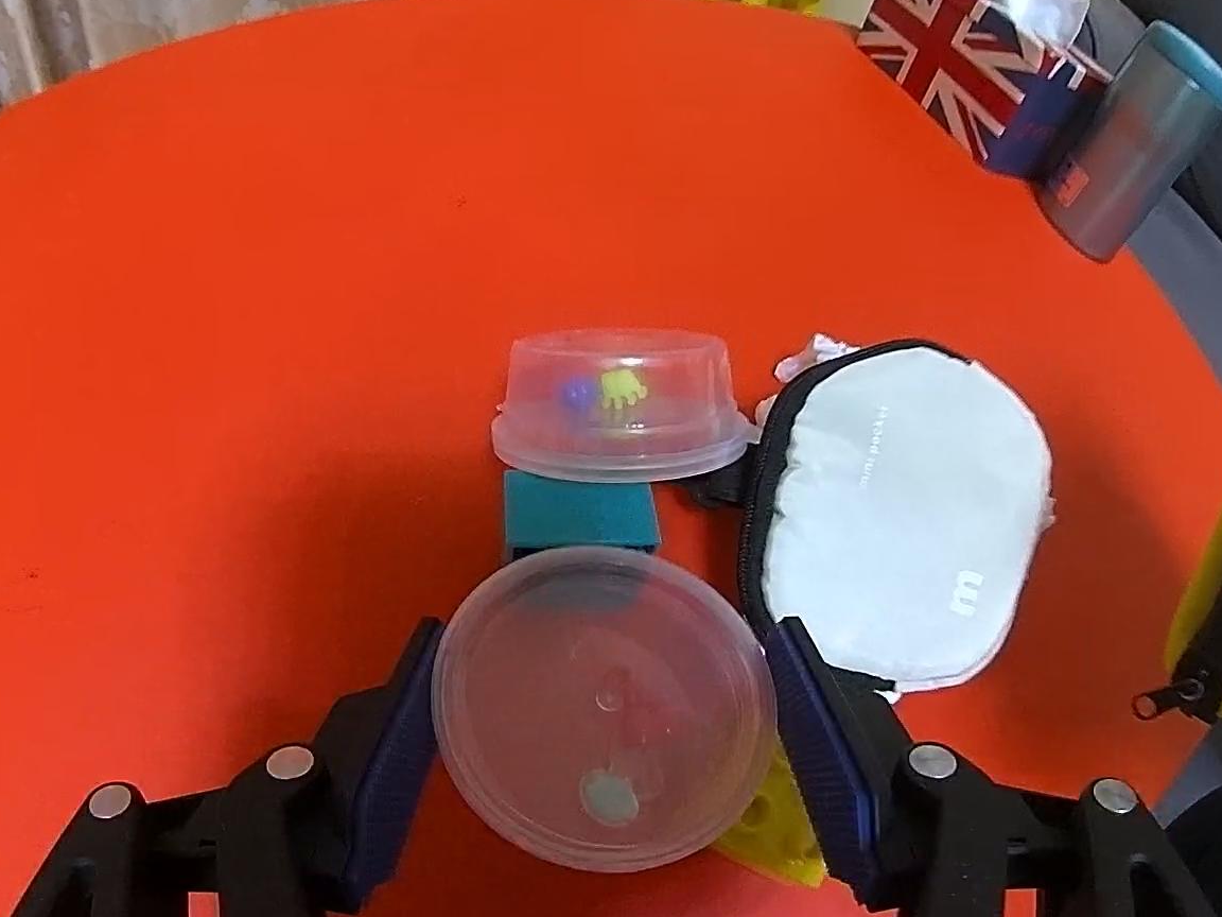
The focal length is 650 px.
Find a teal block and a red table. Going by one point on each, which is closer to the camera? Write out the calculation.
Teal block: at (577, 515), depth ≈ 13.3 cm
Red table: at (178, 391), depth ≈ 16.3 cm
Comparison: 13.3 < 16.3
Closer: teal block
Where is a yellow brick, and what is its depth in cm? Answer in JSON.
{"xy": [779, 836], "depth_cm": 11.8}
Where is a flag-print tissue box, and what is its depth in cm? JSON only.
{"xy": [954, 40], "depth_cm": 30.6}
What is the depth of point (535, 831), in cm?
9.6
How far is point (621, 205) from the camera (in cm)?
23.3
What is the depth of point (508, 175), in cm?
23.2
